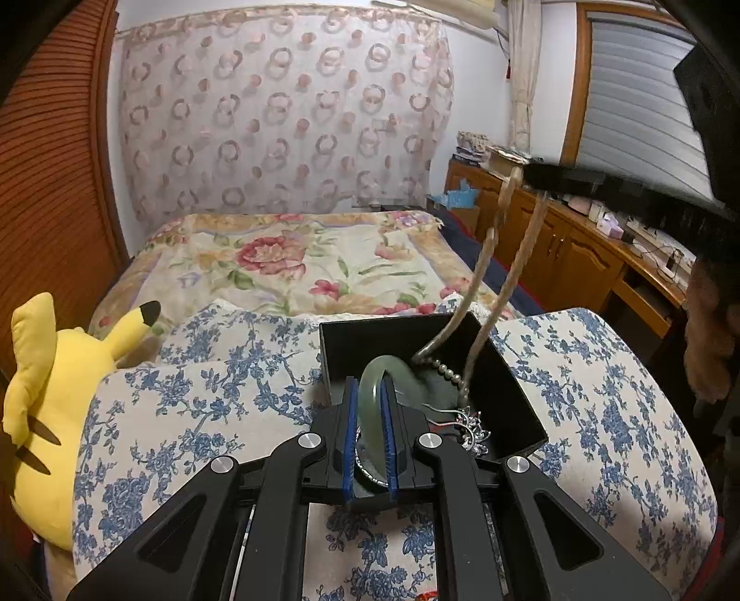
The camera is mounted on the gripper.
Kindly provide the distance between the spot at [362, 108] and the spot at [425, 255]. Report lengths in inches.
Just about 49.7 inches.

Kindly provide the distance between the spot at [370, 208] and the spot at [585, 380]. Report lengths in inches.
Just about 78.4 inches.

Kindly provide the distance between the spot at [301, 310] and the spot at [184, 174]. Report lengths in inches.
Just about 61.2 inches.

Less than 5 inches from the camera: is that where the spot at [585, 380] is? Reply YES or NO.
NO.

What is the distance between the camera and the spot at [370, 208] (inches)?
The camera is 79.8 inches from the spot at [370, 208].

